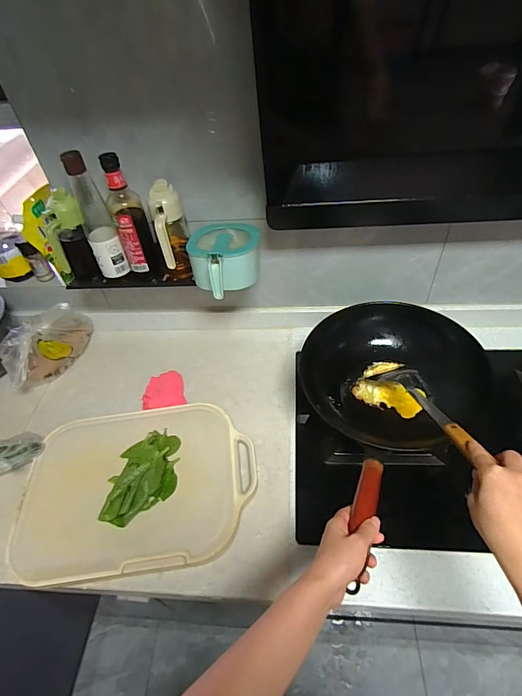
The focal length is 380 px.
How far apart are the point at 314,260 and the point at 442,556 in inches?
23.45

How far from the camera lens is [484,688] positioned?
3.551 feet

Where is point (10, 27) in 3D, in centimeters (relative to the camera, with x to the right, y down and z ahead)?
(-37.8, -48.3, 55.8)

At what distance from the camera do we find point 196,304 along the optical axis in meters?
0.942

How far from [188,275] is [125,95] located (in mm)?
339

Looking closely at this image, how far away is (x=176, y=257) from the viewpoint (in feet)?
2.594

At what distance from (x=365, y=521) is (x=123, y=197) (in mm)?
667

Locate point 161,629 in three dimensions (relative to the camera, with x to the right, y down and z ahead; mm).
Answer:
(-309, 868, 1218)

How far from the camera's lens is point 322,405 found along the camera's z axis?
0.740 metres

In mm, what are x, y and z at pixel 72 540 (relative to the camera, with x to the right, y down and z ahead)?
(-321, 326, 663)

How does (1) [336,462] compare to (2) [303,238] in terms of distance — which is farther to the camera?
(2) [303,238]

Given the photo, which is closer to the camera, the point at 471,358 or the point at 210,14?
the point at 210,14

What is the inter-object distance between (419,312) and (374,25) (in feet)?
2.925

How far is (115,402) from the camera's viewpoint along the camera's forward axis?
896 millimetres

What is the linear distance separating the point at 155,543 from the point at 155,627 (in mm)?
791

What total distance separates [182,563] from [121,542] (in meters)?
0.110

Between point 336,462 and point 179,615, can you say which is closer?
point 336,462

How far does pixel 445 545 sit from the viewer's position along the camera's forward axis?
653 mm

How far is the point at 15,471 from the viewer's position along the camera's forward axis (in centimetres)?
76.6

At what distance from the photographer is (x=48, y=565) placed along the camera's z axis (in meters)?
0.640

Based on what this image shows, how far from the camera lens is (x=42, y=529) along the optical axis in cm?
67.6

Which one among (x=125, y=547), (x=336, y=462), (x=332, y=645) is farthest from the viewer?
(x=332, y=645)

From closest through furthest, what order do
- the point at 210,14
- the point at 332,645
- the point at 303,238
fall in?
1. the point at 210,14
2. the point at 303,238
3. the point at 332,645
